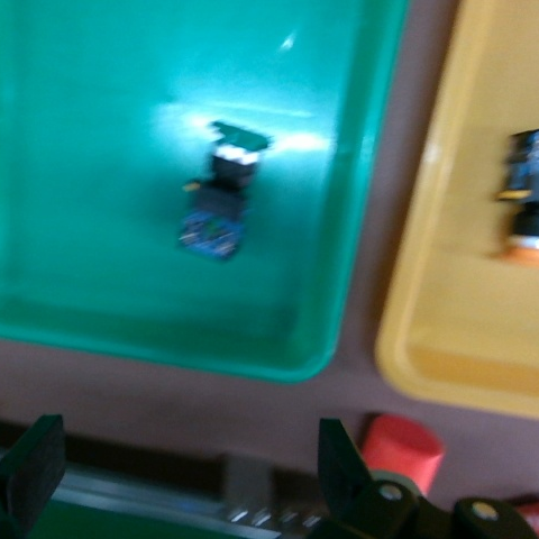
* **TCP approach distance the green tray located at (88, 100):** 13.1 cm.
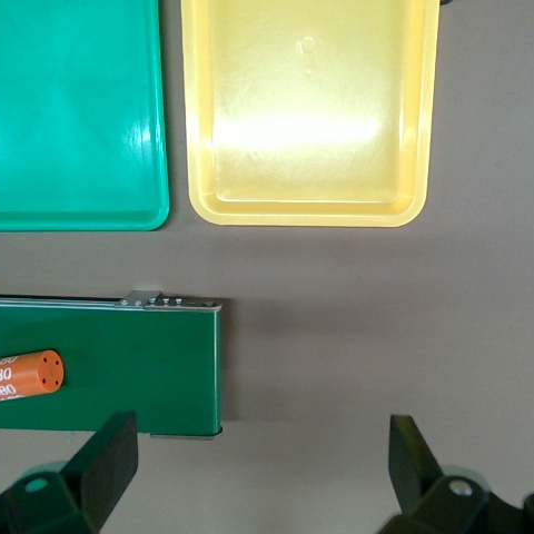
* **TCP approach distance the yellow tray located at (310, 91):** 34.4 cm.
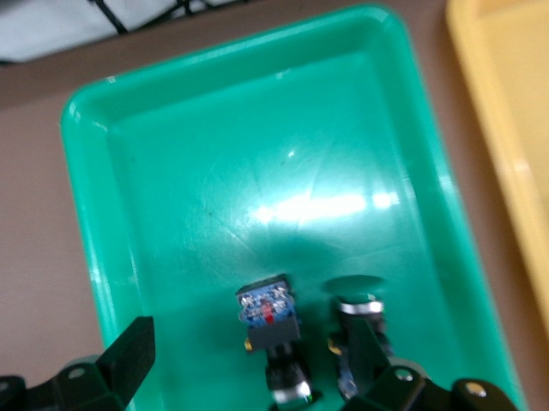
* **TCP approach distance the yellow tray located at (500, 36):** 9.7 cm.
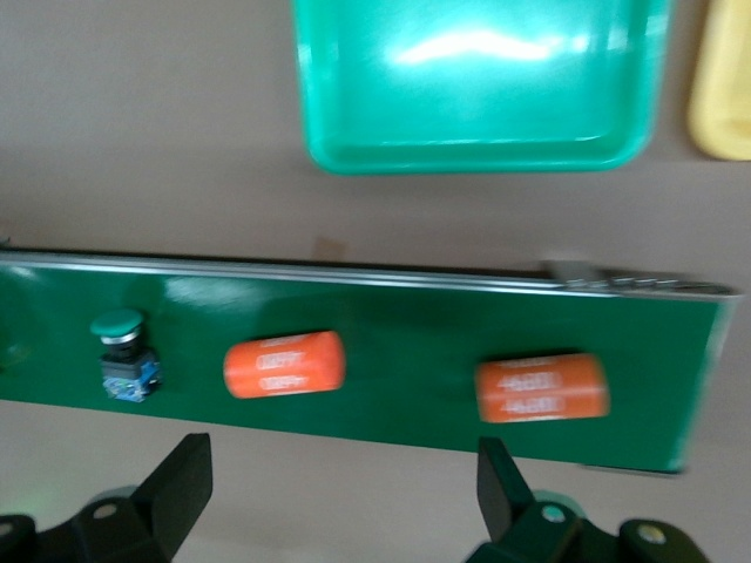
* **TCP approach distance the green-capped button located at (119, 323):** 22.6 cm.
